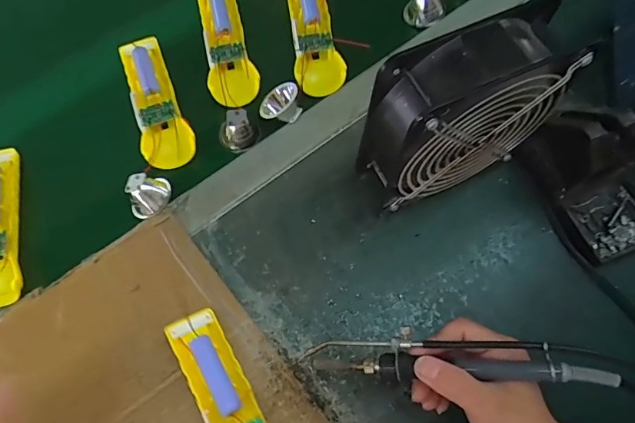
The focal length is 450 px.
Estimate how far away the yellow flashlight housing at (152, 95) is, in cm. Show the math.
Opposite edges: (134, 42), (176, 169)
Physical size ≈ 13.7 cm
Apparent size = sqrt((176 - 134)^2 + (169 - 42)^2) = 134 px
Depth = focal length * physical size / apparent size = 450 * 13.7 / 134 = 46.0 cm
